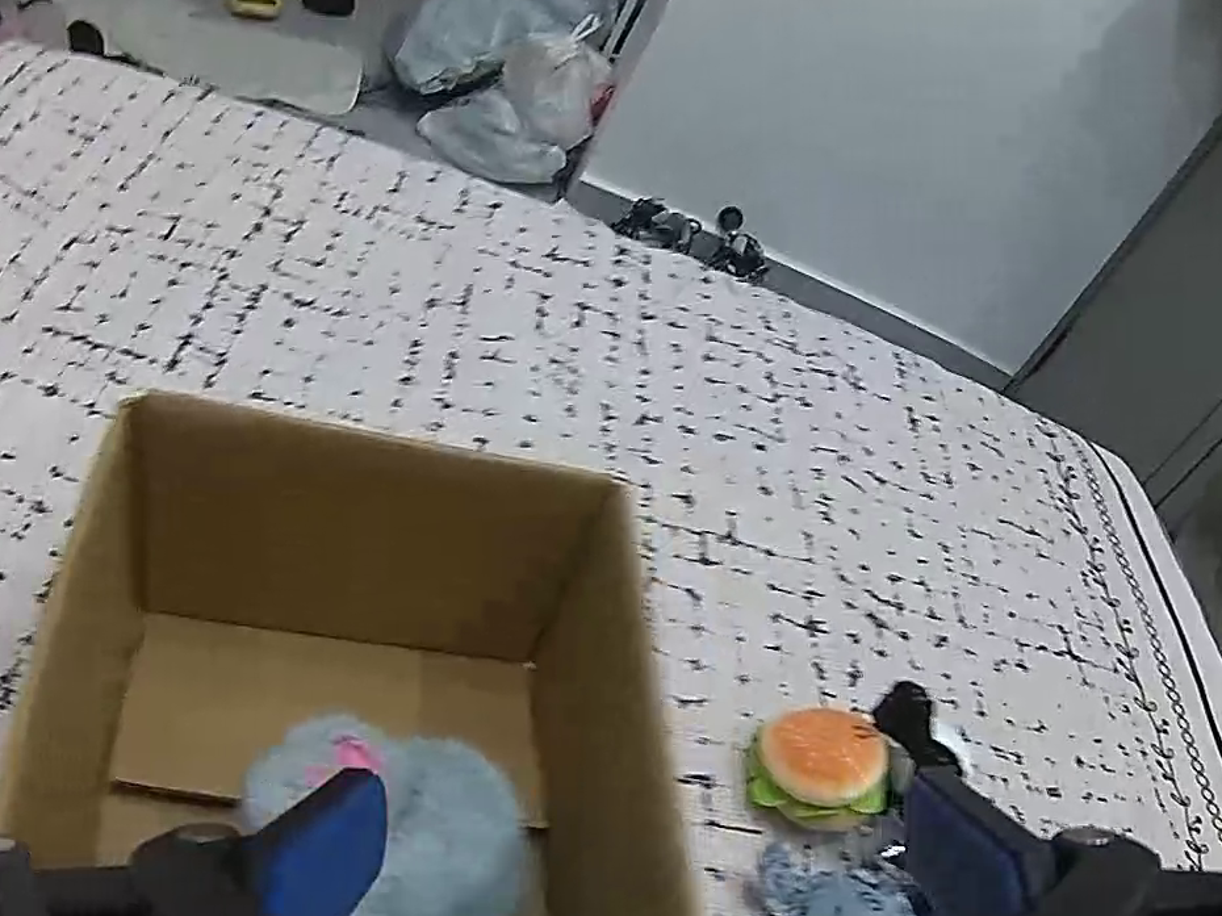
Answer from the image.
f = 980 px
Operator: I'm curious how wide the burger plush is. (in millimeters)
Robot: The burger plush: about 55mm.
Operator: Which is farther from the spot the photo was taken from, the burger plush or the box near column 256, row 571?
Robot: The burger plush is farther.
Operator: dist the burger plush near column 819, row 766 to the box near column 256, row 571? (in millimeters)
Robot: I'd say 214mm.
